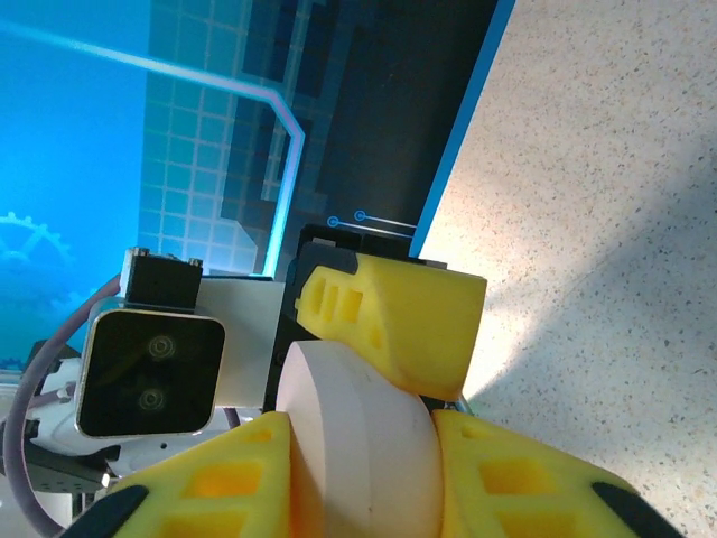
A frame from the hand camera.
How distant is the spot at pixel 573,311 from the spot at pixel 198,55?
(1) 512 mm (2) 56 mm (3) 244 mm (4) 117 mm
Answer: 1
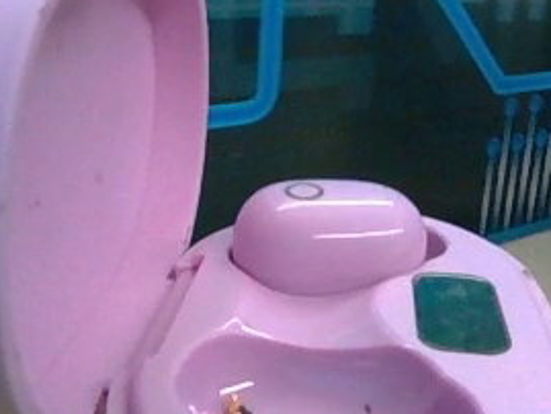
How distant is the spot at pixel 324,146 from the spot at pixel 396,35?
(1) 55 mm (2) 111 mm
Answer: 2
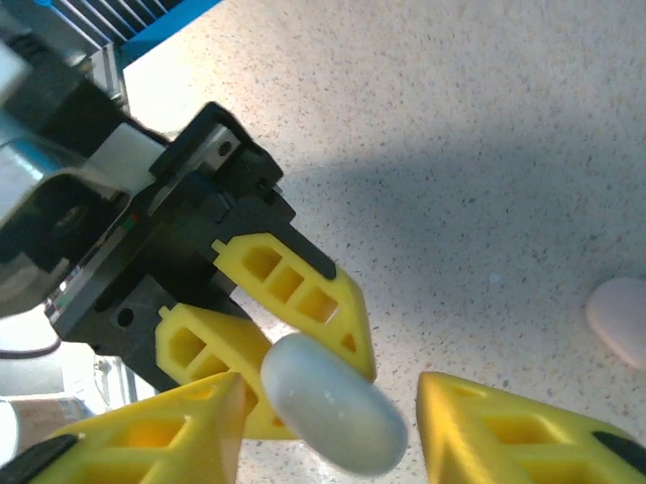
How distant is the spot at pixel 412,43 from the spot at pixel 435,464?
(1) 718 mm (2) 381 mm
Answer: 2
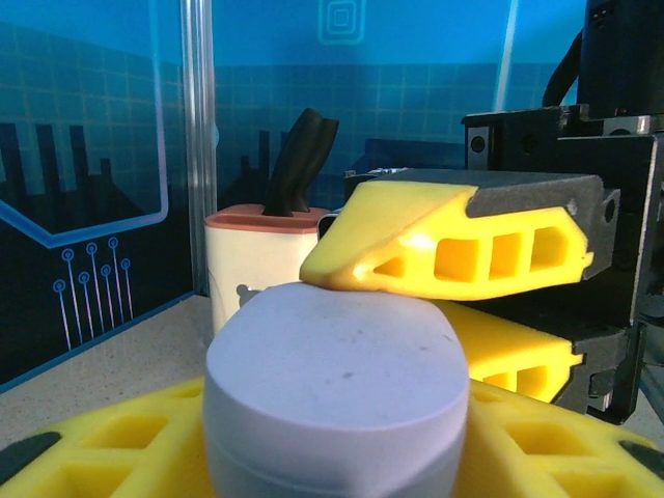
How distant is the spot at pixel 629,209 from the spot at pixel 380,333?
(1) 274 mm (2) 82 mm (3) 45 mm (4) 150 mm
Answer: 2
